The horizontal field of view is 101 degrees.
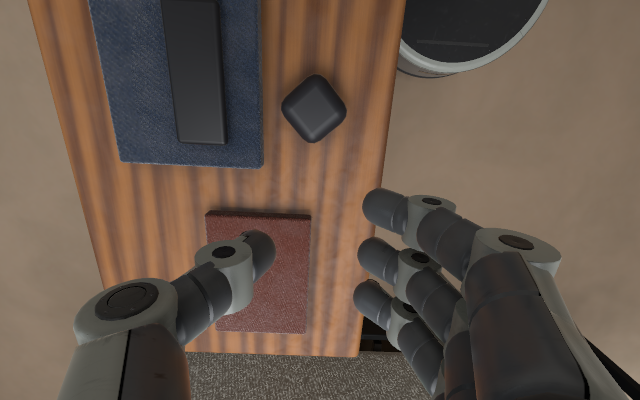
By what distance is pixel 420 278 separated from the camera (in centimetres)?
12.1

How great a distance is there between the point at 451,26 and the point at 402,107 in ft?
1.207

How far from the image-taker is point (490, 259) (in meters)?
0.079

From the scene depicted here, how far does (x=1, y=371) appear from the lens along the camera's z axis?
5.696 ft

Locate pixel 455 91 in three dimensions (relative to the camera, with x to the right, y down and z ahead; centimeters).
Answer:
(60.2, -48.2, 117.9)

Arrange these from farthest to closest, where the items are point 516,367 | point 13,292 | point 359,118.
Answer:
1. point 13,292
2. point 359,118
3. point 516,367

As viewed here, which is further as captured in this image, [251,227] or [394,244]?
[394,244]

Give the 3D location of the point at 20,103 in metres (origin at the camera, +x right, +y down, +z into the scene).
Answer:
(-1.339, -0.432, 1.188)

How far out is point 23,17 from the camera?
1078 mm

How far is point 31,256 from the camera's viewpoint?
1450 mm

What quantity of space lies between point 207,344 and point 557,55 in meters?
1.677

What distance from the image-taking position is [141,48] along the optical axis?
0.392 meters

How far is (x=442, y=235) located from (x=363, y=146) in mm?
390

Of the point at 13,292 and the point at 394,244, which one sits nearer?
the point at 394,244

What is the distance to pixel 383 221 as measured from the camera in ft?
0.438

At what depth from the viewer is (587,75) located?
3.806ft

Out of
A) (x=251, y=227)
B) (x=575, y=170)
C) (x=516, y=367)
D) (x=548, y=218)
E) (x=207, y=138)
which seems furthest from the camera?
(x=548, y=218)

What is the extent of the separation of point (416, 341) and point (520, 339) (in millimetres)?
86

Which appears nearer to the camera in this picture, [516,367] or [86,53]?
[516,367]

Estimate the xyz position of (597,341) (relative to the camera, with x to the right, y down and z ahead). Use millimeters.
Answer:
(1748, 892, 1673)

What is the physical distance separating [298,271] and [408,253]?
0.418 metres

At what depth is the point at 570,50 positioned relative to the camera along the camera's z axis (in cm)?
112.7

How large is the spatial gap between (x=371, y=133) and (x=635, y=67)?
1.517 m
